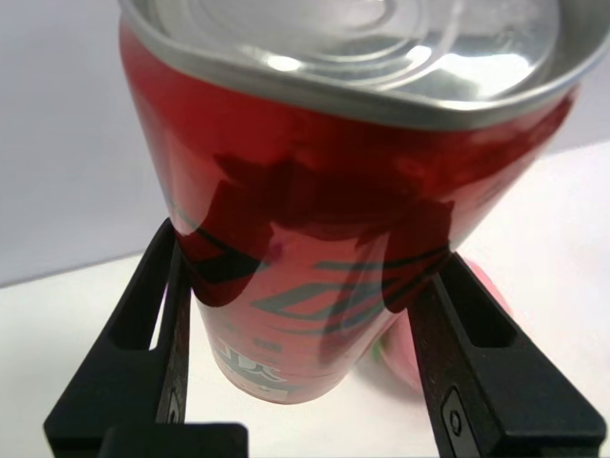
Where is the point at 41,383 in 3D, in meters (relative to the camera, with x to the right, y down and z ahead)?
(-0.227, 0.133, 0.344)

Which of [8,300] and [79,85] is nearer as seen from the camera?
[79,85]

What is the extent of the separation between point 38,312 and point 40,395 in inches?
3.36

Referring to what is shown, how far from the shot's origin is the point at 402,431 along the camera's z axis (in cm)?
35.5

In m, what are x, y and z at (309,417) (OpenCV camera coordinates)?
(0.003, 0.154, 0.352)

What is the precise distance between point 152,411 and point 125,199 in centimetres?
34.9

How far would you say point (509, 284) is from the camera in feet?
1.532

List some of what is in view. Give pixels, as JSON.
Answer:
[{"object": "can", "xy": [310, 209]}]

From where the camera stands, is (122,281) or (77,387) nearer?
(77,387)

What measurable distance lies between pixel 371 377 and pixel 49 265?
0.326 meters

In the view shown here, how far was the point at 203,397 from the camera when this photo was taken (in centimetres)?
35.3

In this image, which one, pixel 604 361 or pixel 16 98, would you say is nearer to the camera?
pixel 16 98

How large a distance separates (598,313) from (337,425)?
0.949ft

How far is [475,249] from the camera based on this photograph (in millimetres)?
495

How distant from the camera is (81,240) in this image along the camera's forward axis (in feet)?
1.299

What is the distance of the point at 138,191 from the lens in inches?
15.11

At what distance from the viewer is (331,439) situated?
1.126ft

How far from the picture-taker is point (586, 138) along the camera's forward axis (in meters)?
0.635
